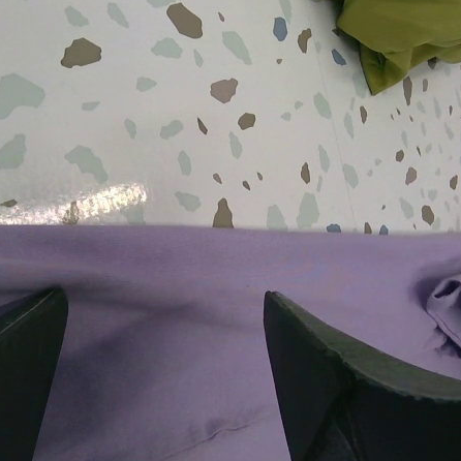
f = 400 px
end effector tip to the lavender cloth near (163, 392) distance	48 mm.
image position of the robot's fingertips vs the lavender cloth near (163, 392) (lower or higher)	Higher.
